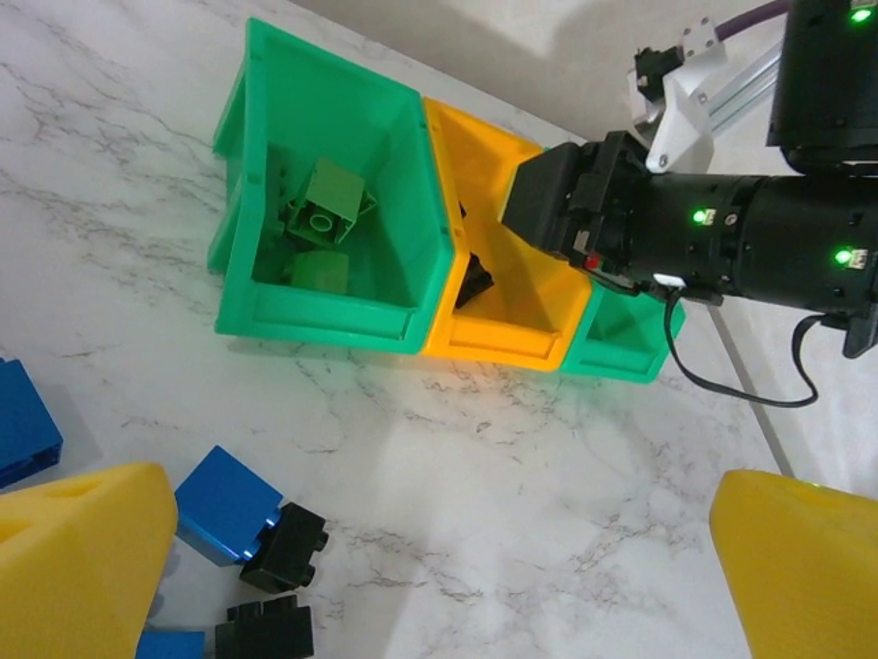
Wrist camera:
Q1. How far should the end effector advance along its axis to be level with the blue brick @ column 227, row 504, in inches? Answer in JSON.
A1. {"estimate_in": 3.6}

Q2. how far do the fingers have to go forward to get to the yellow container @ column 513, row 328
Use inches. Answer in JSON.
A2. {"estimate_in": 9.7}

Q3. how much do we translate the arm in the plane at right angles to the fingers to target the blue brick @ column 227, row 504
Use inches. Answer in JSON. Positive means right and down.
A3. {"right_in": -3.6, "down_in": 4.1}

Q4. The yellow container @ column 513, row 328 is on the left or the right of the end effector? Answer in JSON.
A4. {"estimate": "right"}

